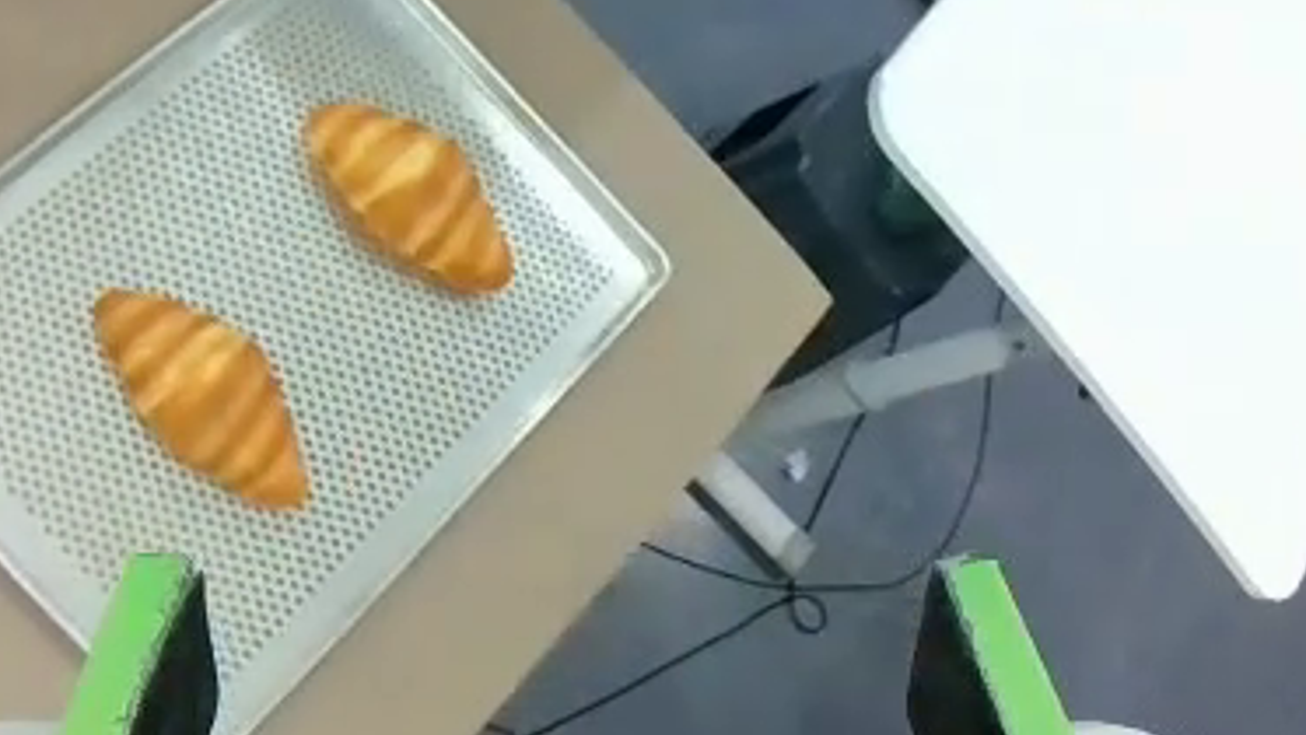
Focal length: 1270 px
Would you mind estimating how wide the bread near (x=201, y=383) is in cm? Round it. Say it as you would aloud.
Seven centimetres
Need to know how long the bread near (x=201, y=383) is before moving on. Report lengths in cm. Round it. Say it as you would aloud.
Twelve centimetres
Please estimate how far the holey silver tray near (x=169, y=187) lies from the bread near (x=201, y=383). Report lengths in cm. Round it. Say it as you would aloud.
Thirteen centimetres
